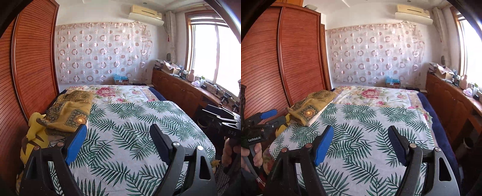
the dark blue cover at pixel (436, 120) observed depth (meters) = 0.69
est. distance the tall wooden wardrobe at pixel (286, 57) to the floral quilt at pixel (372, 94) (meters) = 1.15
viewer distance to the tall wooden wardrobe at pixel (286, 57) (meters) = 0.61
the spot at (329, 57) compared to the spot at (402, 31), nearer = spot at (402, 31)
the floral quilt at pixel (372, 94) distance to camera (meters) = 1.28
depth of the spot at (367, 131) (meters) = 0.35
